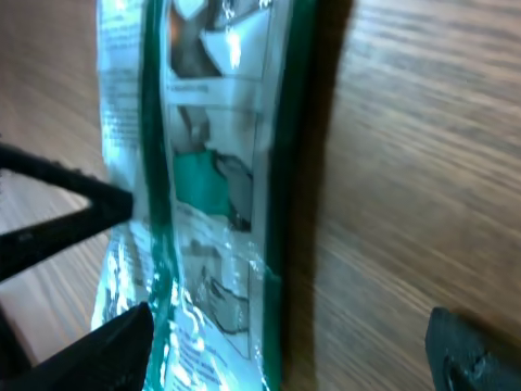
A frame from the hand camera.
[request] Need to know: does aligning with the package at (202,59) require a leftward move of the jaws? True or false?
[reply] true
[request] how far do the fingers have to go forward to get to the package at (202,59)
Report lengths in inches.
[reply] 2.2
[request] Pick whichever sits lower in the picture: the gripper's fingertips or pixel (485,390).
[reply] pixel (485,390)
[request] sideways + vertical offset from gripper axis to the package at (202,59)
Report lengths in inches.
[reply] 1.2 to the left, then 2.5 up
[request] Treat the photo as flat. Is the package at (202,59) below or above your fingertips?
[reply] above
